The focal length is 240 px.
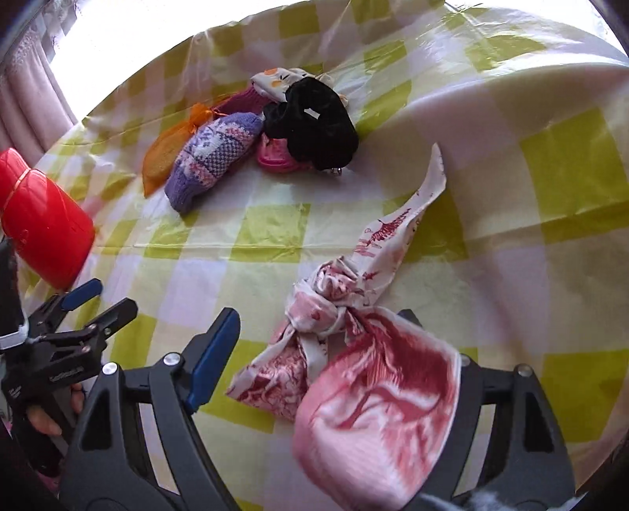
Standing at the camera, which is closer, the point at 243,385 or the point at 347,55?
the point at 243,385

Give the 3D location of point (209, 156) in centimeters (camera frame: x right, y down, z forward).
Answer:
(-10.3, -8.4, 20.4)

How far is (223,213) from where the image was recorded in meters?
0.21

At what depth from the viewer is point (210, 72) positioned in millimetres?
272

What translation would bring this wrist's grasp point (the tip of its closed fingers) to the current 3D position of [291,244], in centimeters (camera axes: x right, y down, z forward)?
(-2.0, -3.7, 4.5)

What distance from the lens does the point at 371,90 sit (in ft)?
0.65

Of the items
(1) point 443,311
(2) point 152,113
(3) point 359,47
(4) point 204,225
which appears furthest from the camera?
(2) point 152,113

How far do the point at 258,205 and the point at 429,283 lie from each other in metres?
0.15

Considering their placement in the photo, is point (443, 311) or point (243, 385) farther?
point (443, 311)

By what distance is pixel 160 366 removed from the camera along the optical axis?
0.215 feet

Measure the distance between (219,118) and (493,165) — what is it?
29.1cm

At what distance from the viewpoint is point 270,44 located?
9.80 inches

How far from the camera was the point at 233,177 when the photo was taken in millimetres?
238

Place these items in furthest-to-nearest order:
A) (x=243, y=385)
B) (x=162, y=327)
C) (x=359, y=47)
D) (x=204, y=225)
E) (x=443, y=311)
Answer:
(x=359, y=47), (x=204, y=225), (x=162, y=327), (x=443, y=311), (x=243, y=385)

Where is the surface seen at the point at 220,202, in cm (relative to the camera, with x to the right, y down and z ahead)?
(-9.4, -4.1, 21.9)

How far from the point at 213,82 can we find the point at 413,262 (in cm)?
36.0

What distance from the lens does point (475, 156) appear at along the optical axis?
111 millimetres

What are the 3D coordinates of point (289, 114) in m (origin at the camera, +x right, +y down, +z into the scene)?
(-0.022, -0.103, 0.170)

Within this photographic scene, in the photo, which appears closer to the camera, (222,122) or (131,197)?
(222,122)

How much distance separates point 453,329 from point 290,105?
197mm

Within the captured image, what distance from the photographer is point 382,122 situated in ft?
0.53

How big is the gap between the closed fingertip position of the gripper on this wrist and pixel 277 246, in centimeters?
6.6

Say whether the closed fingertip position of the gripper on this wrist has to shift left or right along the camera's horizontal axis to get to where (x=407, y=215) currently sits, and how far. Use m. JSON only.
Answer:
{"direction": "right", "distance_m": 0.050}

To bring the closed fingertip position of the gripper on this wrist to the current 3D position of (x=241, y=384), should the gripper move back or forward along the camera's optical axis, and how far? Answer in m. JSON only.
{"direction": "back", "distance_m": 0.031}

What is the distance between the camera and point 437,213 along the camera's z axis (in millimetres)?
147

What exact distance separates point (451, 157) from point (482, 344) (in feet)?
0.38

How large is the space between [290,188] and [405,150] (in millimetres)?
103
